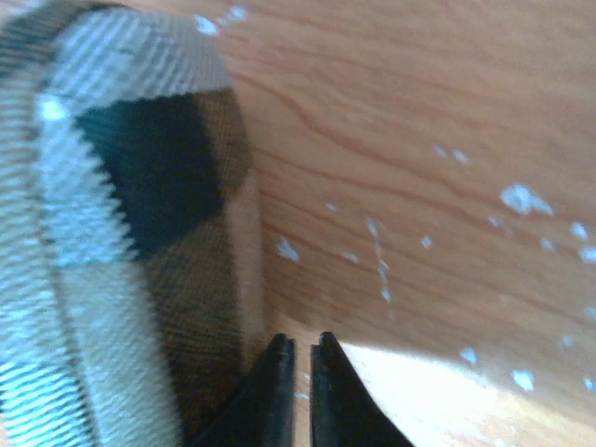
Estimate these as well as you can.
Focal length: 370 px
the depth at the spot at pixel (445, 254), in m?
Close to 0.083 metres.

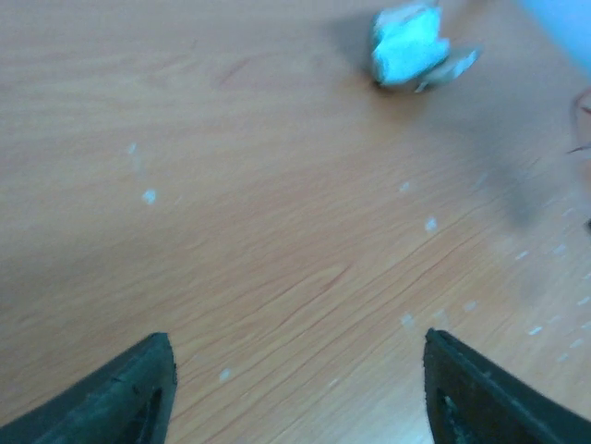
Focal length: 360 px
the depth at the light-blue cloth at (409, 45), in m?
Close to 0.373 metres.

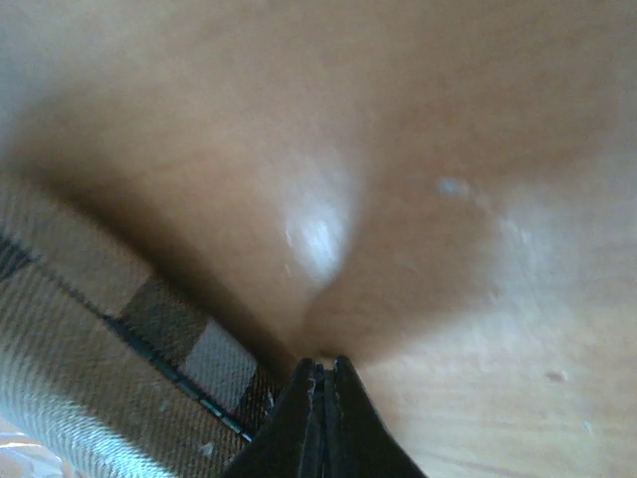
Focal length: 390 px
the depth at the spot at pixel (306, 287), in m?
Close to 0.083 metres.

